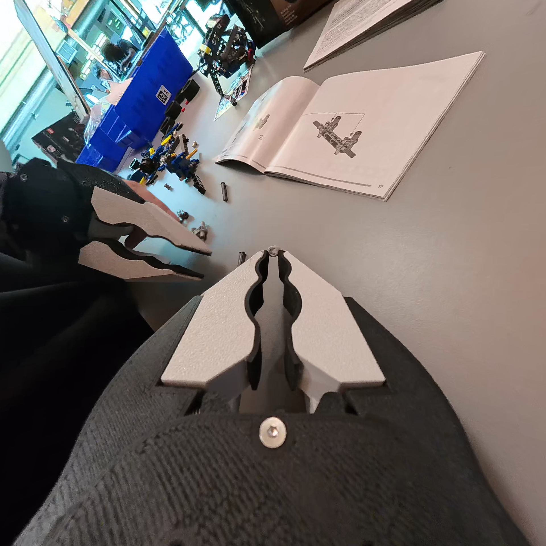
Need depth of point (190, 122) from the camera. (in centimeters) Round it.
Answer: About 48 cm.
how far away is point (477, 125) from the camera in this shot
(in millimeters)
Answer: It's 124 mm away.
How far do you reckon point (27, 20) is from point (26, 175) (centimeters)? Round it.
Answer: It's about 162 cm.
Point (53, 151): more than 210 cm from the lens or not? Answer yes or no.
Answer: no
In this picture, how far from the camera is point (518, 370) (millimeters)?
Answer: 83 mm, roughly.
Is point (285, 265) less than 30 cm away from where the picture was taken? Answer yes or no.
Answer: yes
